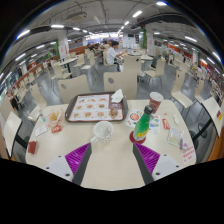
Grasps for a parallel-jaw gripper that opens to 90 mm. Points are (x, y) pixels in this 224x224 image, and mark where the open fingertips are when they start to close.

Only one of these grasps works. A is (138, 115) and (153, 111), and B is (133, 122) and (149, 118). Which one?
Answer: A

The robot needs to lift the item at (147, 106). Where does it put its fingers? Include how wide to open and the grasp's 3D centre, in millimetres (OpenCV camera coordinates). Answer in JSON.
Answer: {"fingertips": [[138, 111], [155, 118]], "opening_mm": 68, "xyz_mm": [123, 12, 298]}

